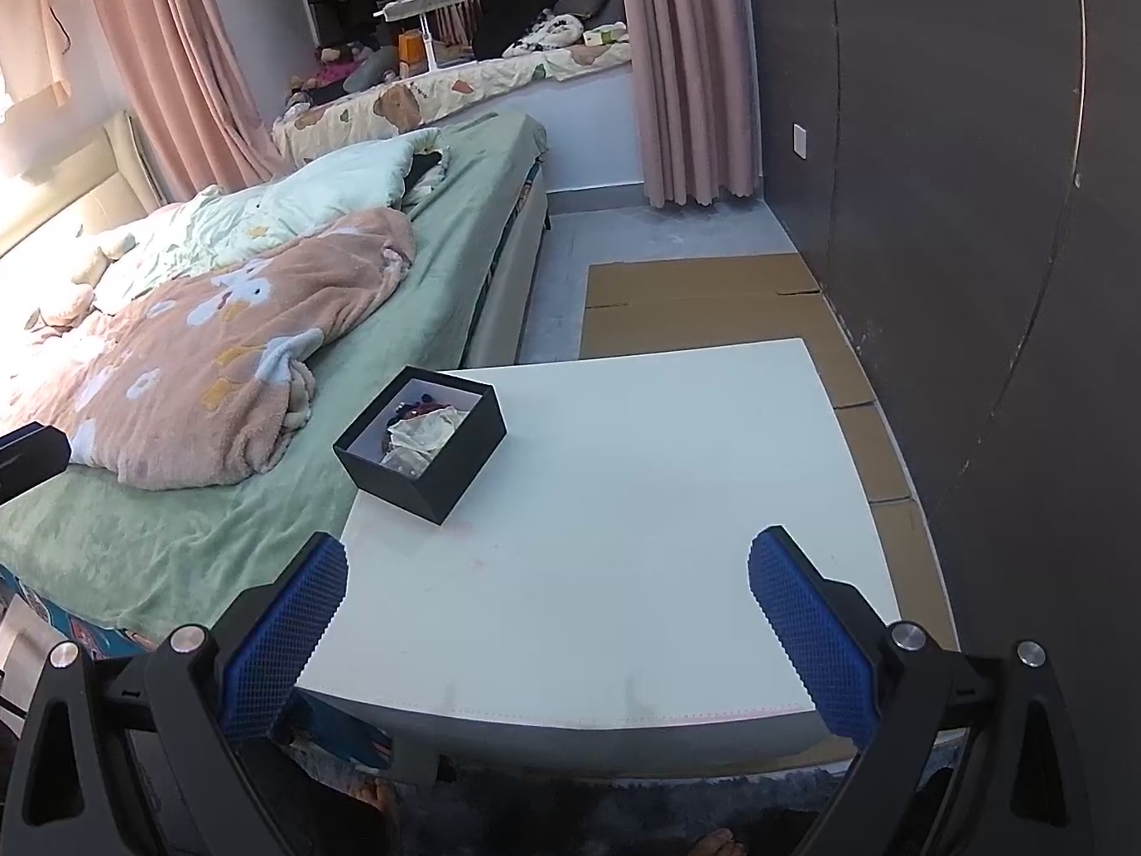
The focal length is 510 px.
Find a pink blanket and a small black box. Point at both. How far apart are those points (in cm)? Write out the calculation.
Pink blanket: at (190, 388), depth ≈ 51.6 cm
Small black box: at (429, 497), depth ≈ 39.5 cm
Offset across the image ≈ 35.5 cm
Depth offset = 51.6 - 39.5 = 12.1 cm
Total distance = √(offset across the image² + depth offset²) = √(35.5² + 12.1²) = 37.5 cm
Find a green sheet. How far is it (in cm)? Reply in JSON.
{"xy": [139, 560], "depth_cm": 42.6}
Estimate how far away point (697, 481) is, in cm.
39.9
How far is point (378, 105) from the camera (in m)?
1.702
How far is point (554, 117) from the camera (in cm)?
170.5
